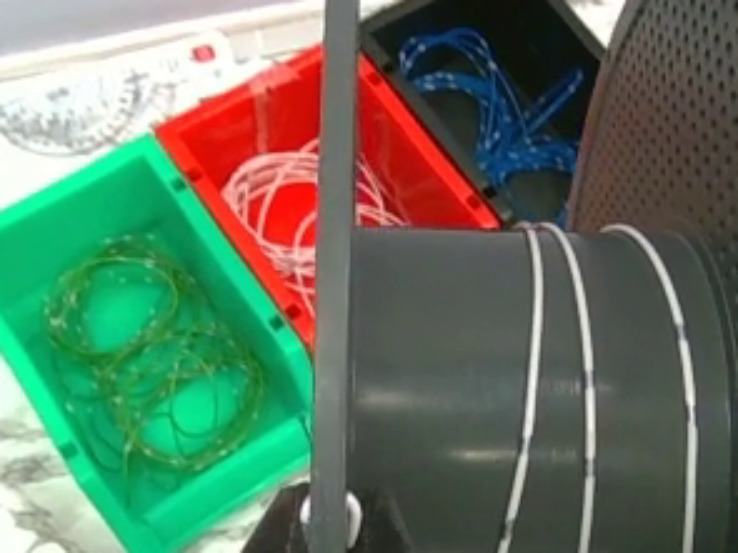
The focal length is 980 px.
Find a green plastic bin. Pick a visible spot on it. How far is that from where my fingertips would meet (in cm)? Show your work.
Where the fingertips would meet: at (339, 509), depth ≈ 14.9 cm
Green plastic bin: at (11, 258), depth ≈ 49.7 cm
Forward = object depth − fingertip depth = 49.7 − 14.9 = 34.8 cm
Right of the fingertips ≈ -18.3 cm
Down from the fingertips ≈ -8.3 cm
Straight-line distance = √(forward² + right² + down²) = √(34.8² + (-18.3)² + (-8.3)²) = 40.2 cm
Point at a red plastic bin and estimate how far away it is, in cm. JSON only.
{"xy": [271, 111], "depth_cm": 53.2}
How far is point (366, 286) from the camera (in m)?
0.154
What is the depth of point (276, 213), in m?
0.568
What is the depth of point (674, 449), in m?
0.156
